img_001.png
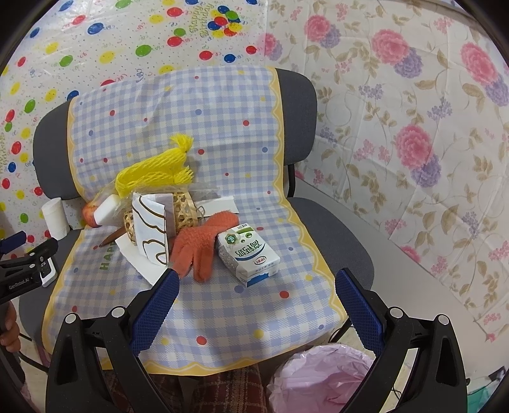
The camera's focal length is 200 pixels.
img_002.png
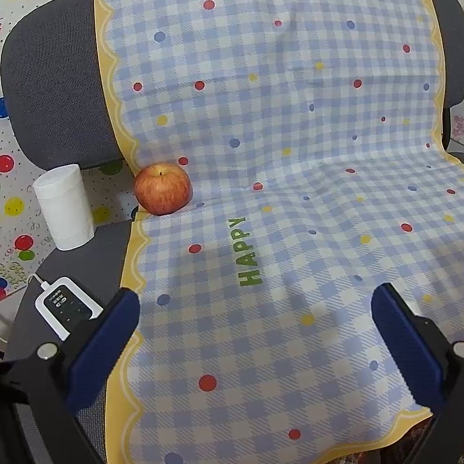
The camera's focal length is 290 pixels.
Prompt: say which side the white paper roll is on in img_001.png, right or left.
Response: left

